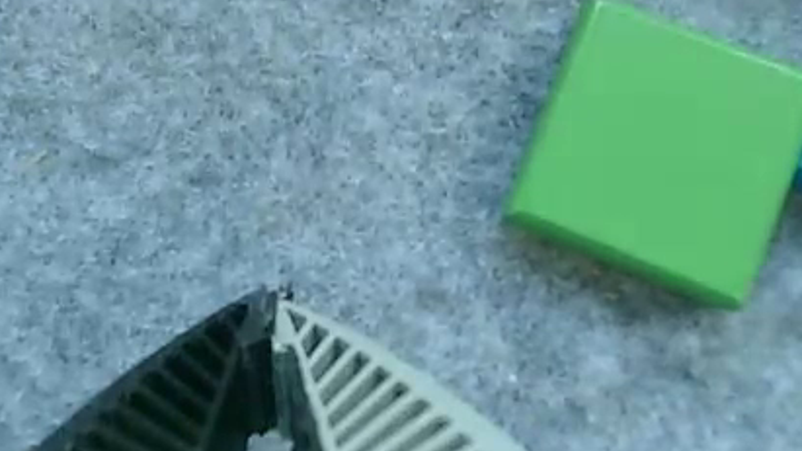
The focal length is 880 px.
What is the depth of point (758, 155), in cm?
12.3
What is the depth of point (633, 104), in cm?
12.5
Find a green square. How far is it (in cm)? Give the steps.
Position in the image: (662, 157)
Endpoints: (548, 106), (782, 197)
Size in the image = √((782 - 548)² + (197 - 106)²) = 251 px
True size ≈ 3.4 cm
Depth = focal length × true size / size in the image = 880 × 3.4 / 251 = 11.9 cm
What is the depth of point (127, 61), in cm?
14.1
